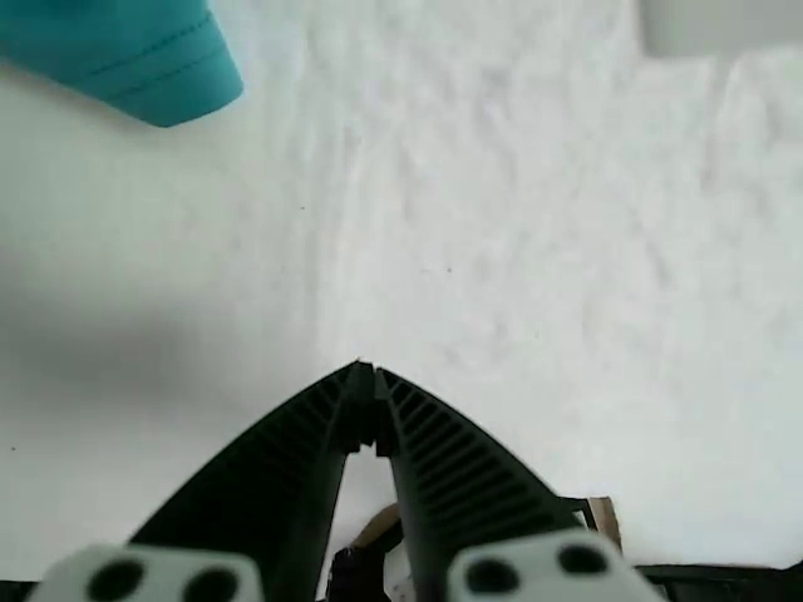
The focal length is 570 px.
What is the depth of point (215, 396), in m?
0.221
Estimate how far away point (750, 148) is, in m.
0.178
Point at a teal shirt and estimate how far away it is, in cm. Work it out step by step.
Position in the image: (138, 57)
Opposite edges: (14, 63), (233, 63)
Size in the image = 233 - 14 = 219 px
Actual size ≈ 5.3 cm
Depth = focal length * actual size / size in the image = 570 * 5.3 / 219 = 13.8 cm
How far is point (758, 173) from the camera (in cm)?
18.2
